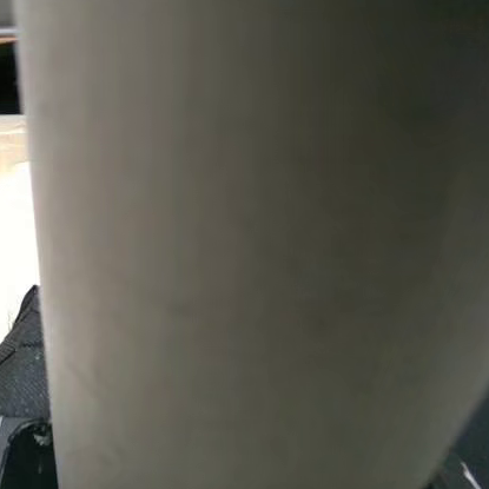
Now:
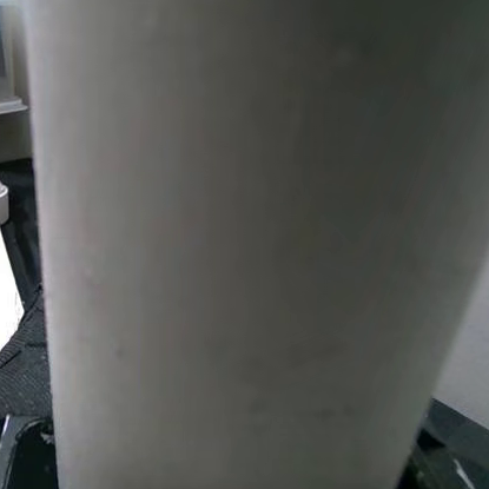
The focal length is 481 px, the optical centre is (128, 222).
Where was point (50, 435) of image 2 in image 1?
on the gripper
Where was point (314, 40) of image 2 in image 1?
out of view
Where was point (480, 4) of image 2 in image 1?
out of view
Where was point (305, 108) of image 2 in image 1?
out of view
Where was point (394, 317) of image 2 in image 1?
out of view
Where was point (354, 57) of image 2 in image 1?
out of view
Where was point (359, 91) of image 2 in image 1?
out of view
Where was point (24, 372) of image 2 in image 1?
on the gripper
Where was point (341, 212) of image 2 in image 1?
out of view
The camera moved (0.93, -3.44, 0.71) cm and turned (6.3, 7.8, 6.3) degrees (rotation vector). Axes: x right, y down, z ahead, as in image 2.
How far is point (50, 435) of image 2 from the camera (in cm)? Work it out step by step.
Match in image 1: it moves with the camera, so can't triangulate
Depth ≈ 6.6 cm
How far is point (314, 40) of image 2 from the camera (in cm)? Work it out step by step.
Match in image 1: out of view, so can't triangulate
Depth ≈ 4.2 cm
